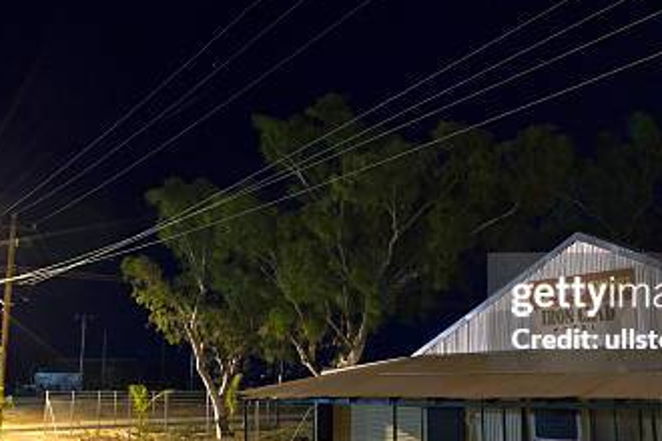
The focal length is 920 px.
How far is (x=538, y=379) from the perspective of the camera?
16.8 meters

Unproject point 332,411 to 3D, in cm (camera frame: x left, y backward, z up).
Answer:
(-5, -2730, -560)

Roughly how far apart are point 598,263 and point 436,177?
1340cm

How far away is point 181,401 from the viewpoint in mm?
65921

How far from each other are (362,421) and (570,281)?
26.6 ft

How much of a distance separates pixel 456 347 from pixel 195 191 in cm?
1886

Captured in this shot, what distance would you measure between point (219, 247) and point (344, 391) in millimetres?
18991

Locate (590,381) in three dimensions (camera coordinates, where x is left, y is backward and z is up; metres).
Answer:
(-4.46, -15.73, -2.77)

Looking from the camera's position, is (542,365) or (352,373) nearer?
(542,365)

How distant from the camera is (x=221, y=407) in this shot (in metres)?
39.4

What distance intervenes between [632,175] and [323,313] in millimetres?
13148

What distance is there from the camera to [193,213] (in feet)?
124

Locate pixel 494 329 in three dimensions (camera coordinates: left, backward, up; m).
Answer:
(-3.82, -21.47, -2.55)

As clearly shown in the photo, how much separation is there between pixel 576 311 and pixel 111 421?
33.5 meters

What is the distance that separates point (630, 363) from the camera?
675 inches

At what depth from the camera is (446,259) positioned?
32.5 metres

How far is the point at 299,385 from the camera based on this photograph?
21.3 m

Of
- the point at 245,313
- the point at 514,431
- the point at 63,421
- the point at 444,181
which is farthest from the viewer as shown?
the point at 63,421

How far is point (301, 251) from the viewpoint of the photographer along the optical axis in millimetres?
32840

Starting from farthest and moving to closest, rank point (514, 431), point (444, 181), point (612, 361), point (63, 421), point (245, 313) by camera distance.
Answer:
point (63, 421)
point (245, 313)
point (444, 181)
point (514, 431)
point (612, 361)

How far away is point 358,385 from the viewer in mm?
19907

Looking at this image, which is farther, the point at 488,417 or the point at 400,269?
the point at 400,269

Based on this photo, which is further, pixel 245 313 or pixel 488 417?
pixel 245 313
